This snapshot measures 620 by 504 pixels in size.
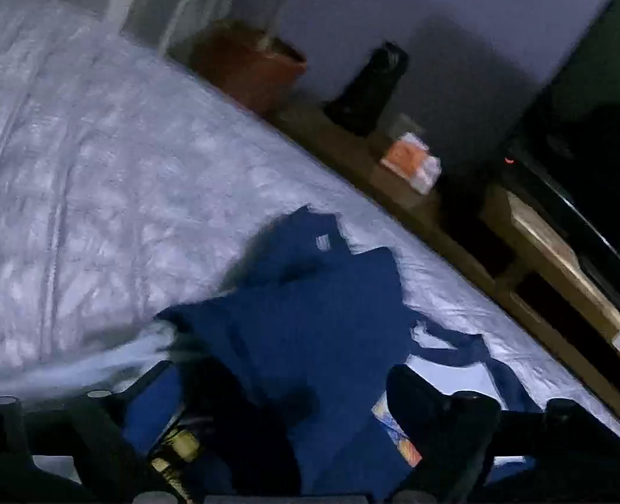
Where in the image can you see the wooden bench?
(493, 242)

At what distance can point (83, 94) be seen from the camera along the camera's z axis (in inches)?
13.27

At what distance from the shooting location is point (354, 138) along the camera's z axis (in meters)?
1.024

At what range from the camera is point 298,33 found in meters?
1.164

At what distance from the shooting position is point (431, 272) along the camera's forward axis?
0.402 m

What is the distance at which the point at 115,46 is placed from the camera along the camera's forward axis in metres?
0.442

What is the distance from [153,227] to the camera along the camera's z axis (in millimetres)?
266

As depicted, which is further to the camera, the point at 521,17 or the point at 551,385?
the point at 521,17

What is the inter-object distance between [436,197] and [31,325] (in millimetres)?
932

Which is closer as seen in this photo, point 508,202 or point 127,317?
point 127,317

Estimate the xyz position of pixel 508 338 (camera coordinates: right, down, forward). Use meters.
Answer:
(0.194, 0.082, 0.394)

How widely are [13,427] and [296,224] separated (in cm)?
26.2

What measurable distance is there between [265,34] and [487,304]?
771mm

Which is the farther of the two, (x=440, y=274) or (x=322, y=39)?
(x=322, y=39)

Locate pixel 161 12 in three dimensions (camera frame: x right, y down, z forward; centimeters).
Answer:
(-34.8, -58.3, 90.9)

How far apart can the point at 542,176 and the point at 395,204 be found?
0.364 metres

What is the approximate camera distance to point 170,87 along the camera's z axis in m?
0.423

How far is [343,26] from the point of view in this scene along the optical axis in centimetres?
113.0
